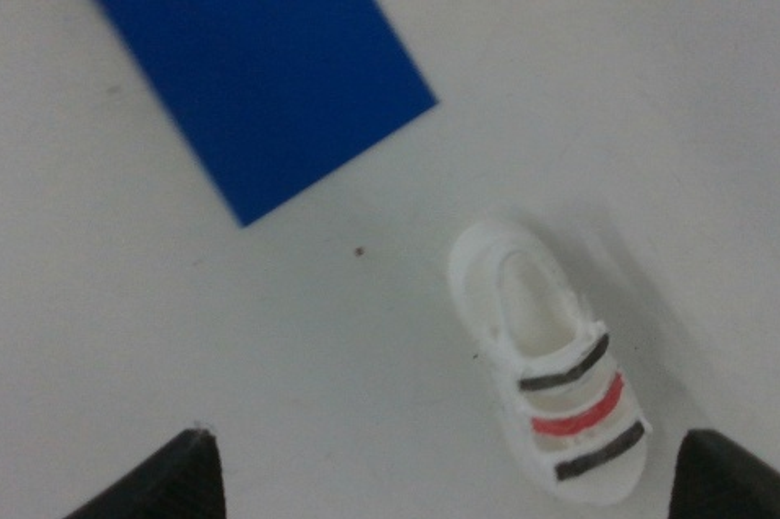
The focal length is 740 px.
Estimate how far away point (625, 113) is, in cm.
33.2
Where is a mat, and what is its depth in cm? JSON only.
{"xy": [270, 87], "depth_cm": 32.0}
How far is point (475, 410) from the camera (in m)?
0.32
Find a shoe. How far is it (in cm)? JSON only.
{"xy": [553, 361], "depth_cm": 28.3}
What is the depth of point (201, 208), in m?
0.32
